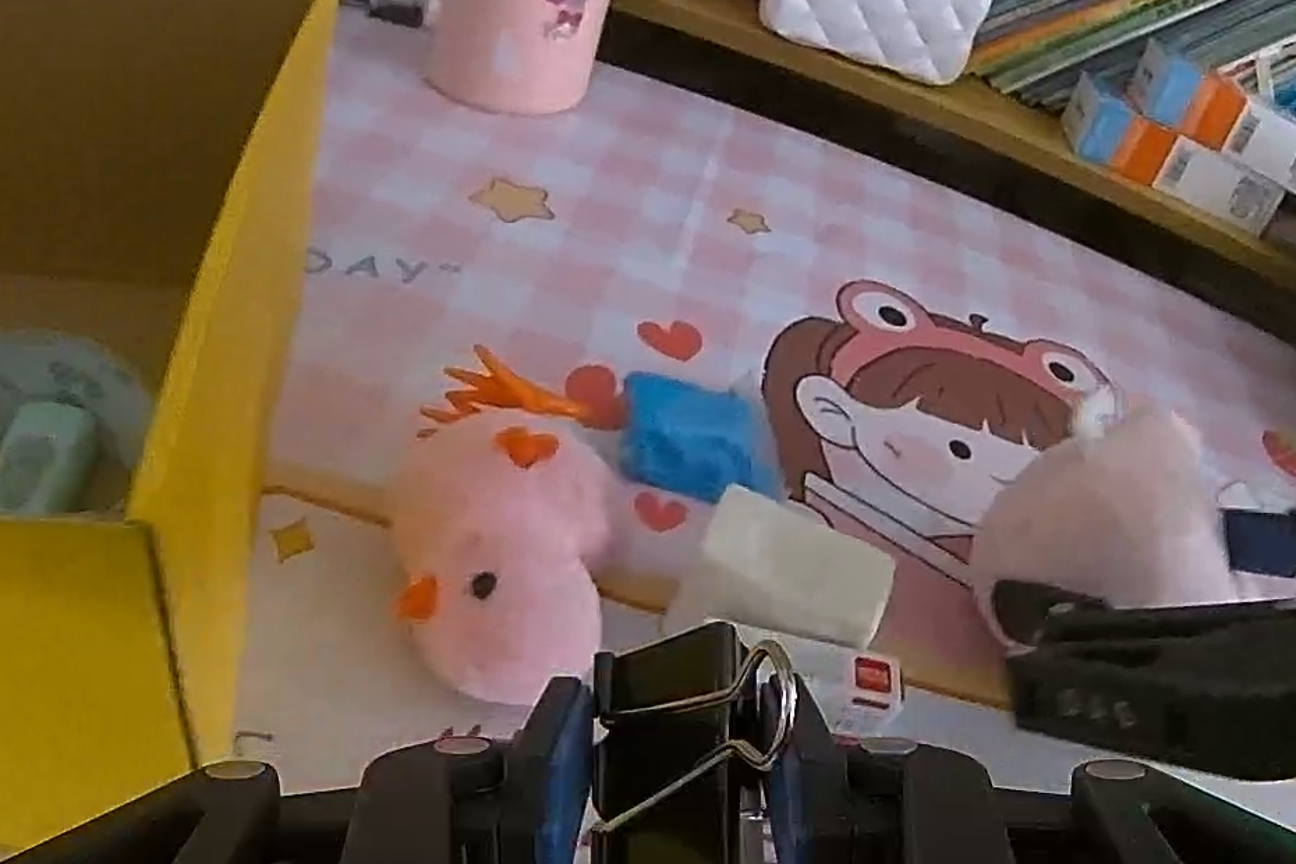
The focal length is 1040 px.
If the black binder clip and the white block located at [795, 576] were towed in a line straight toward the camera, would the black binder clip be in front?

Yes

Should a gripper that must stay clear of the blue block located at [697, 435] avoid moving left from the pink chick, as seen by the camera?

No

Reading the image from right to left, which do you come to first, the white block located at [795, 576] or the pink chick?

The white block

